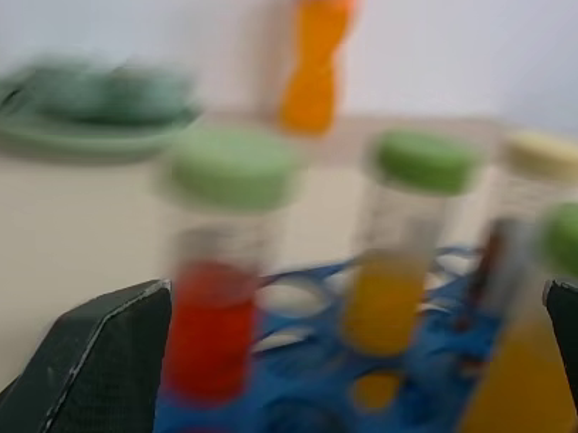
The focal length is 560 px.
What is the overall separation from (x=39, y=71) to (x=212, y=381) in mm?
389

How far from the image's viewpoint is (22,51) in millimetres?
552

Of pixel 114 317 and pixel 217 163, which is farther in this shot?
pixel 217 163

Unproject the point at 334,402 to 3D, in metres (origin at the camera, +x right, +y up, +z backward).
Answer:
(0.014, -0.058, -0.172)

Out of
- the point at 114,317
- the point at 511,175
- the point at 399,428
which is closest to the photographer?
the point at 114,317

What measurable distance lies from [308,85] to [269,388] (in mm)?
478

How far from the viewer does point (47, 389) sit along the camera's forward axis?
0.204ft

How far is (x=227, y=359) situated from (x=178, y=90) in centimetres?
39.7

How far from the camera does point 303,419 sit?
0.164m

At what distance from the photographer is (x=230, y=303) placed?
0.513ft

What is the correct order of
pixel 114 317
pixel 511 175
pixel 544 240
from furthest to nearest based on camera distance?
pixel 511 175 > pixel 544 240 > pixel 114 317

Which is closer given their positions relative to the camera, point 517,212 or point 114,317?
point 114,317

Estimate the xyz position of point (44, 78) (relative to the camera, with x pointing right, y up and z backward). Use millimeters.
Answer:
(-196, 111, -464)

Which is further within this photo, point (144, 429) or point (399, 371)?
point (399, 371)

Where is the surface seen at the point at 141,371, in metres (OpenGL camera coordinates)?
(-0.022, -0.023, -0.083)

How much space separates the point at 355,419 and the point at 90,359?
116 mm

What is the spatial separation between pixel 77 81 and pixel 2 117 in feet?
0.244

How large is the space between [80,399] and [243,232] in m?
0.082

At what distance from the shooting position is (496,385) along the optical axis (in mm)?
152

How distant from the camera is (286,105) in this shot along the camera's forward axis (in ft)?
2.051

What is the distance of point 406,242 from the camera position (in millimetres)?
186

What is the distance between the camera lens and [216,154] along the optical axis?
137 millimetres

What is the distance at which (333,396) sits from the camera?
17.5cm
